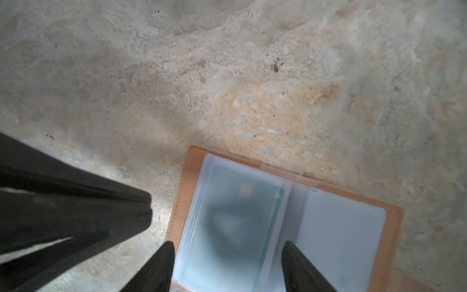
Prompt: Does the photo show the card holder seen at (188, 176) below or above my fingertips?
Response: Above

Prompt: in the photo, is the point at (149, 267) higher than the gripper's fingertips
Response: No

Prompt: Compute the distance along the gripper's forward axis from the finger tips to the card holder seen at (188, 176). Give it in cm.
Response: Approx. 5.0 cm

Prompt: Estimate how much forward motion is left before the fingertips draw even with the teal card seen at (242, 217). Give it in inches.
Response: Approx. 1.1 in

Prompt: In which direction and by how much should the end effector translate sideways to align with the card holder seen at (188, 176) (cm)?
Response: 2.8 cm left

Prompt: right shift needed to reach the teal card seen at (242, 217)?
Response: Yes

